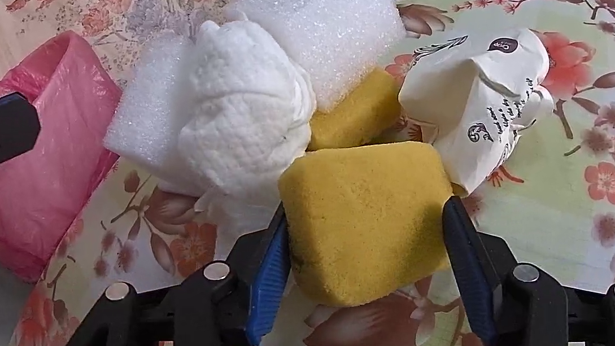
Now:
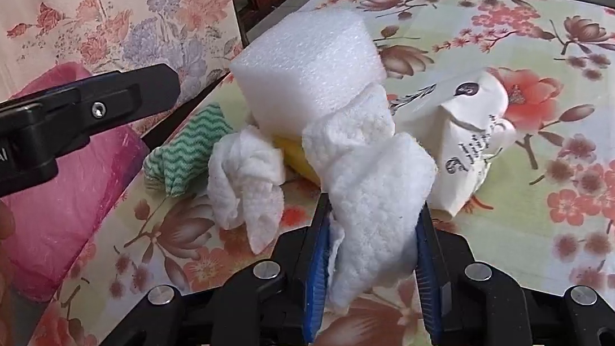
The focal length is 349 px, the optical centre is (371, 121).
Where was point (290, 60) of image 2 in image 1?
[292, 4]
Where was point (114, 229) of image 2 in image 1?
[102, 203]
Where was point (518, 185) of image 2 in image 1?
[552, 156]
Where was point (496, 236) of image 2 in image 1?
[529, 215]
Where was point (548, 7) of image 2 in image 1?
out of view
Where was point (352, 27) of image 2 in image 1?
out of view
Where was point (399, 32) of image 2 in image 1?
out of view
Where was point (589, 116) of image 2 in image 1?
out of view
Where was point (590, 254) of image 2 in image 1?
out of view
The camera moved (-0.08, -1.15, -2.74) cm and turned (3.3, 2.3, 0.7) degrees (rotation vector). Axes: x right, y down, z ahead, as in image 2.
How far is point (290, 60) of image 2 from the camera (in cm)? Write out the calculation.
In image 1: (292, 4)
Lens distortion: too large to triangulate
Estimated depth ≈ 16.6 cm
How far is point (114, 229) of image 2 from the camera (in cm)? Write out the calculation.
In image 1: (102, 203)
Lens distortion: too large to triangulate
Estimated depth ≈ 20.5 cm
